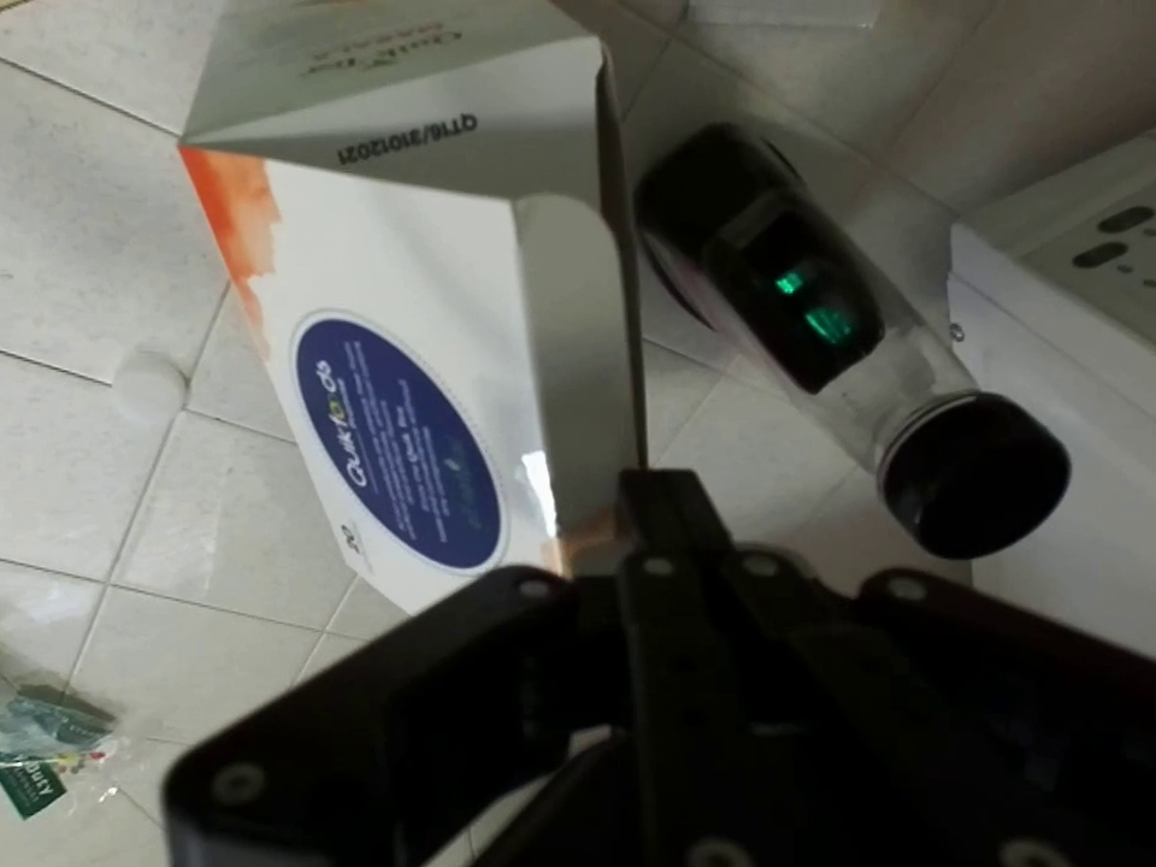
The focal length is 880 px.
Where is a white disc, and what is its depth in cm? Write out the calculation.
Position in the image: (149, 385)
Edges: (122, 364), (178, 411)
Apparent span = √((178 − 122)² + (411 − 364)²) = 73 px
Real span ≈ 2.9 cm
Depth = focal length × real span / apparent span = 880 × 2.9 / 73 = 35.0 cm
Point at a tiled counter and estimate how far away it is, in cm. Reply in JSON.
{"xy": [4, 447], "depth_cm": 36.8}
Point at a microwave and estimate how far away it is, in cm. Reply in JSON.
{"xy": [1134, 385], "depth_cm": 29.2}
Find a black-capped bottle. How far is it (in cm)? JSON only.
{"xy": [817, 318], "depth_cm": 26.6}
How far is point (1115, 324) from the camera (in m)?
0.291
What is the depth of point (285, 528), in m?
0.421
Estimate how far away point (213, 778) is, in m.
0.086
